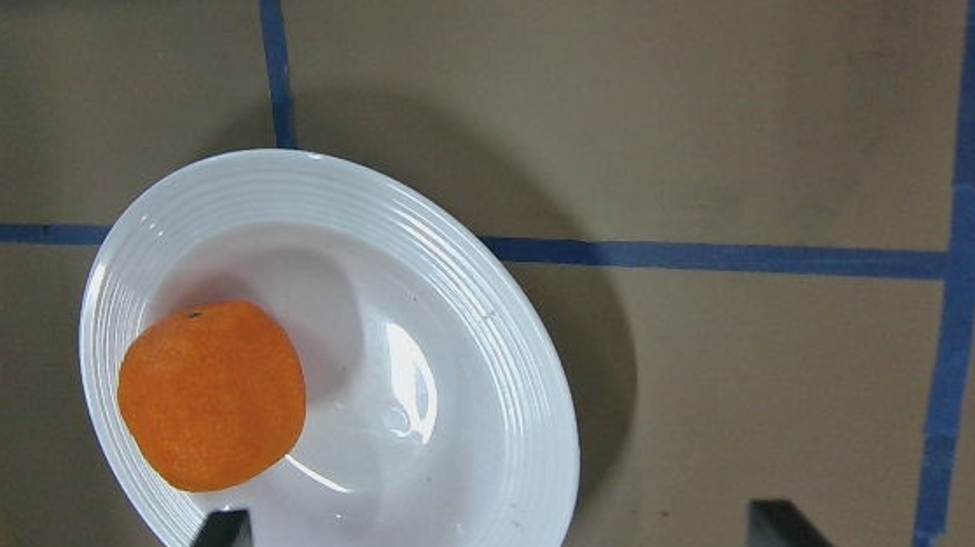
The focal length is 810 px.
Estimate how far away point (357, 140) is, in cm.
32.2
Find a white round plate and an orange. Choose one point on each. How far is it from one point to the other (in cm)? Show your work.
White round plate: at (414, 514), depth ≈ 35.1 cm
Orange: at (212, 392), depth ≈ 30.4 cm
Gap across the image ≈ 9.7 cm
Depth gap = 35.1 − 30.4 = 4.7 cm
Straight-line distance = √(gap across the image² + depth gap²) = √(9.7² + 4.7²) = 10.8 cm
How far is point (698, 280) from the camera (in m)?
0.294
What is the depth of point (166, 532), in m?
0.378
